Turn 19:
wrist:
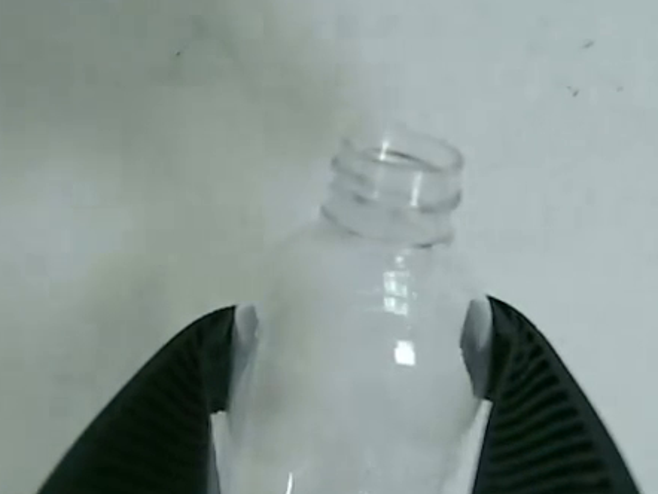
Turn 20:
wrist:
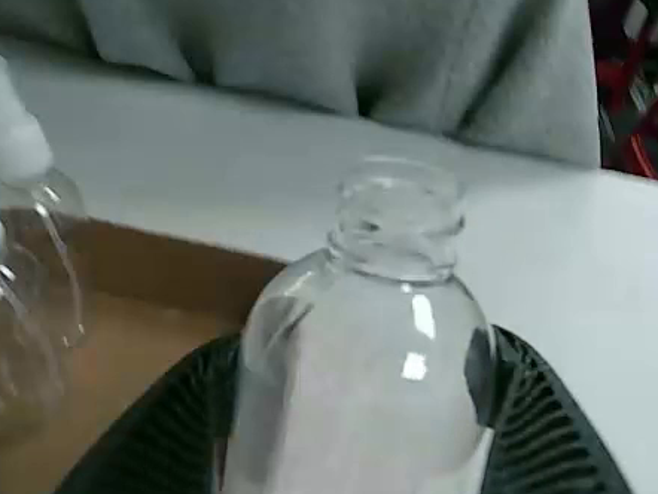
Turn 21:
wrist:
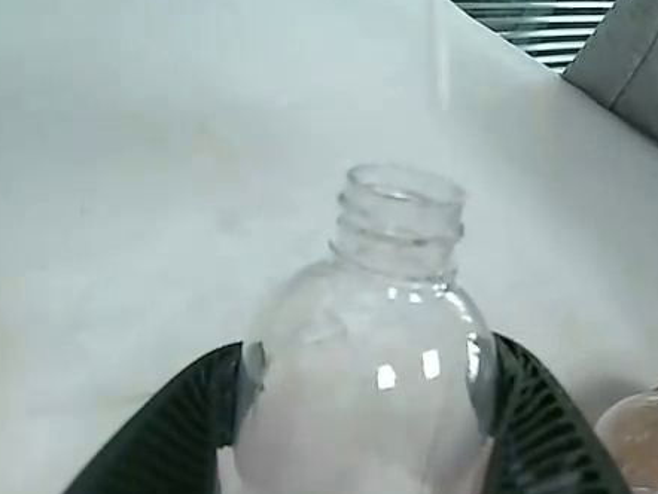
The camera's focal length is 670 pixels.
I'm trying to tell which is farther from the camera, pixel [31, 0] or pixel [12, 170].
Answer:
Pixel [31, 0]
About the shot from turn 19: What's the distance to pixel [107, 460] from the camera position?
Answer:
9.1 cm
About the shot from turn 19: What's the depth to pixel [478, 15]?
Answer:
15.0 cm
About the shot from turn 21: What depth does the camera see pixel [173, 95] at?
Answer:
41.0 cm
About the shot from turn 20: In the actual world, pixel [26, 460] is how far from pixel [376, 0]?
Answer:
29.0 cm
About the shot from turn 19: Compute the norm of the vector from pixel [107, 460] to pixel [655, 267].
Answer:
13.8 cm
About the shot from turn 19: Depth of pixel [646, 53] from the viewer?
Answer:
15.2 cm
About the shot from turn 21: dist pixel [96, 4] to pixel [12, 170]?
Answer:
20.2 cm
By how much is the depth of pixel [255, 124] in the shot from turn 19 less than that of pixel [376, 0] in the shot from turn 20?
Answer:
21.6 cm
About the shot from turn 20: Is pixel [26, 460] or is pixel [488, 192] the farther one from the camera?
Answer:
Pixel [488, 192]
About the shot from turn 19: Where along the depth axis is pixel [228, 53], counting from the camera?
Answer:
15.4 cm
